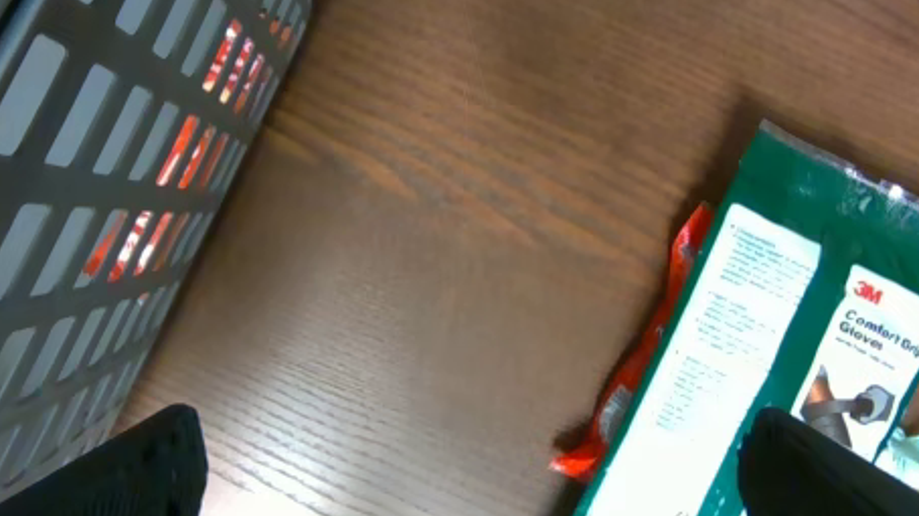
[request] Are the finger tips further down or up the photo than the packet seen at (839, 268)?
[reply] Down
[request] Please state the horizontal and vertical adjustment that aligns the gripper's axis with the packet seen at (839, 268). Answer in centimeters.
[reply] Right: 18.7 centimeters; down: 9.9 centimeters
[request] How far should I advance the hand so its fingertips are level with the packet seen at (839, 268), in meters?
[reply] Approximately 0.213 meters
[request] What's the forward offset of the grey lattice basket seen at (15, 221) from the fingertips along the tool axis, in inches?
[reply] Approximately 2.7 inches
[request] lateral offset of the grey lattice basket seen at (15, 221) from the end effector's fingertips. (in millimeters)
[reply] Left: 109 millimeters
